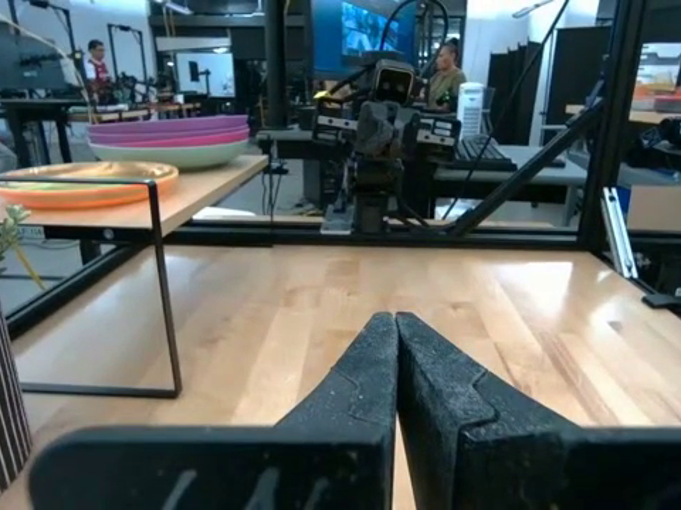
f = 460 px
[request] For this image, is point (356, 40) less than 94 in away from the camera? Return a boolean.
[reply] true
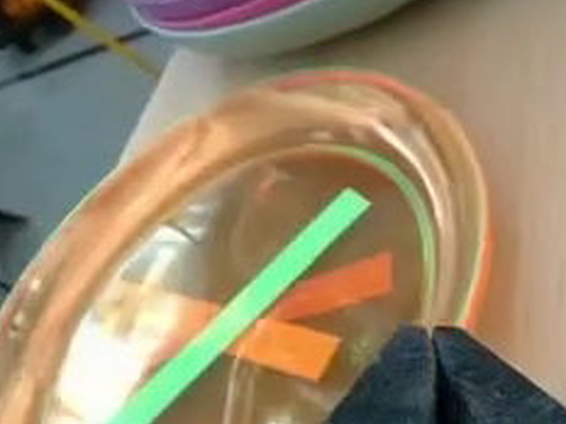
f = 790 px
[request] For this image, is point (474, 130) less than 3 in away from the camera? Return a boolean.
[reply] false
